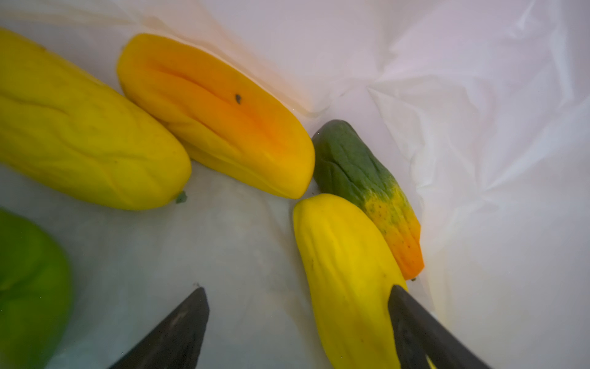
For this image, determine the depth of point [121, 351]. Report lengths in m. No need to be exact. Somewhere near 0.10 meters.
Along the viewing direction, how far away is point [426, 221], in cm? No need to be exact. It's roughly 22 centimeters from the lens.
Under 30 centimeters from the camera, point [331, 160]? Yes.
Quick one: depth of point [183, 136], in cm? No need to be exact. Estimated at 11 centimeters.
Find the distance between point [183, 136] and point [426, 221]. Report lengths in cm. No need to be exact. Around 24 centimeters.
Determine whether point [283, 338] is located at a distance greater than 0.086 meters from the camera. Yes.
